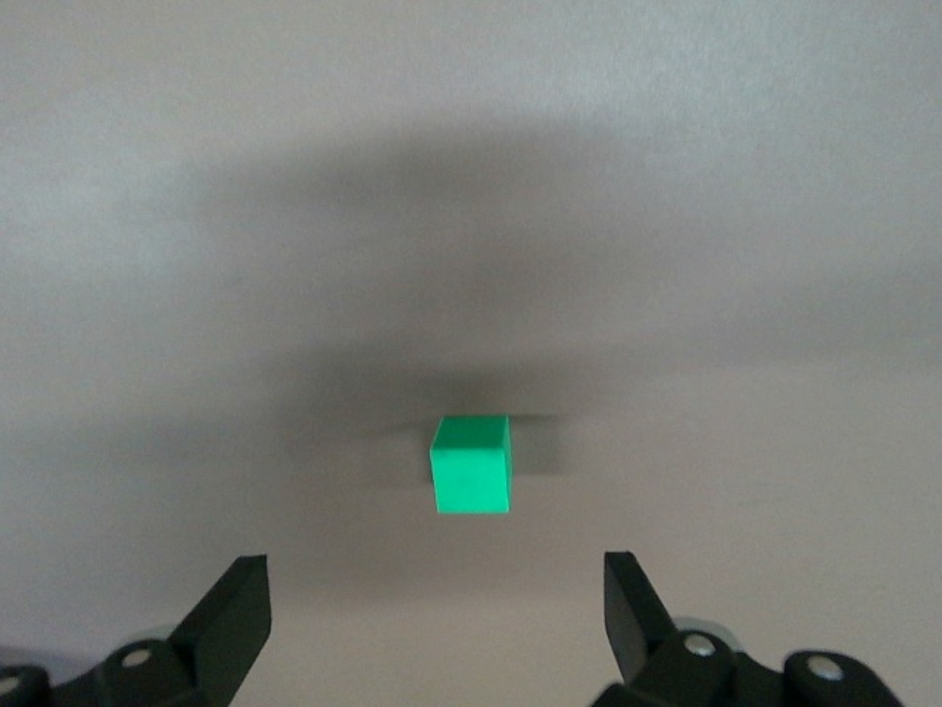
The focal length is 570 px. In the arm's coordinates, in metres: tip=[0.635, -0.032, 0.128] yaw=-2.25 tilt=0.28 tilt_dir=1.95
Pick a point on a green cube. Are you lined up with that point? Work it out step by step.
Green cube: pixel (473, 467)
Going straight down, the gripper lands at: (486, 382)
Offset right in the picture ≈ -0.002 m
Offset up in the picture ≈ -0.029 m
Picture right, in the arm's axes = (cos(yaw), sin(yaw)) = (cos(-2.25), sin(-2.25)) = (-0.628, -0.778)
Picture up, in the arm's axes = (-sin(yaw), cos(yaw)) = (0.778, -0.628)
Move = offset right * picture right + offset up * picture up = -0.002 * (-0.628, -0.778) + (-0.029) * (0.778, -0.628) = (-0.021, 0.020) m
New position = tip + move = (0.635, -0.032) + (-0.021, 0.020) = (0.614, -0.012) m
Length of the move = sqrt((-0.021)^2 + 0.020^2) = 0.029 m
Lined up (within 0.02 m)? 0.029 >= 0.02, so no
